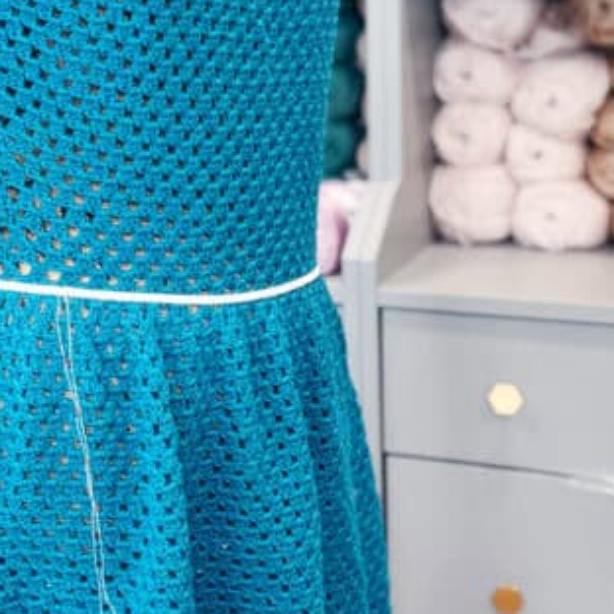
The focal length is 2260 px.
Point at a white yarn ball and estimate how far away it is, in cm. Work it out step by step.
Position in the image: (492, 6)
Opposite edges: (441, 8), (544, 6)
Apparent size = sqrt((544 - 441)**2 + (8 - 6)**2) = 103 px
Physical size ~ 9.6 cm
Distance = focal length * physical size / apparent size = 2260 * 9.6 / 103 = 210.6 cm
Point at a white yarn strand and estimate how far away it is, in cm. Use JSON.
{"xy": [103, 603], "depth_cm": 139.6}
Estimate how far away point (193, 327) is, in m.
1.418
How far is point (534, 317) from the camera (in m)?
1.928
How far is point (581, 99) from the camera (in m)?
2.117
